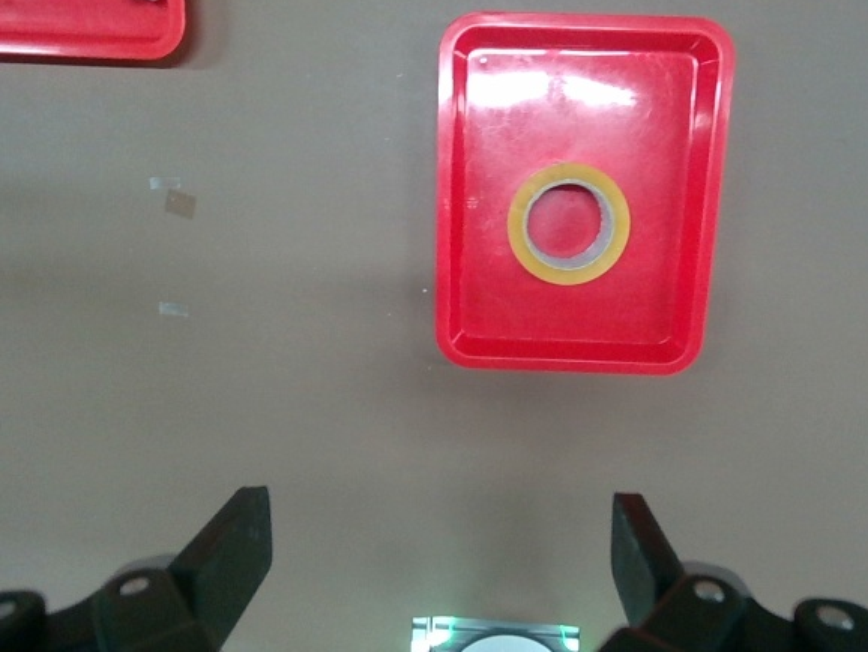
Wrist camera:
Query: width of the red tray seen at <622, 96>? Reply in plain English.
Result: Around 25.8 cm across.
Query: Edge to edge, how wide is the tape seen at <581, 268>? Reply in plain English.
Result: That'd be about 11.3 cm.
